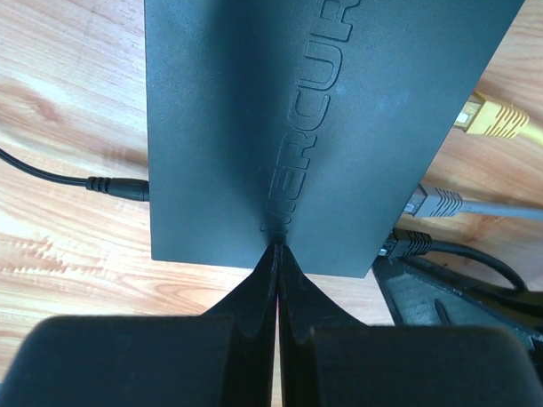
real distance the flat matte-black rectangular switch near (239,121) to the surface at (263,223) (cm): 4.6
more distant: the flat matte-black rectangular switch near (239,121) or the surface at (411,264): surface at (411,264)
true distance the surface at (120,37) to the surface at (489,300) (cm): 18.9
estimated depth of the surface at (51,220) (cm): 16.7
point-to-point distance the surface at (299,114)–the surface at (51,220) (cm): 13.3
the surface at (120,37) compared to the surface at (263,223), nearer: surface at (120,37)
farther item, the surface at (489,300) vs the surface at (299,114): surface at (489,300)
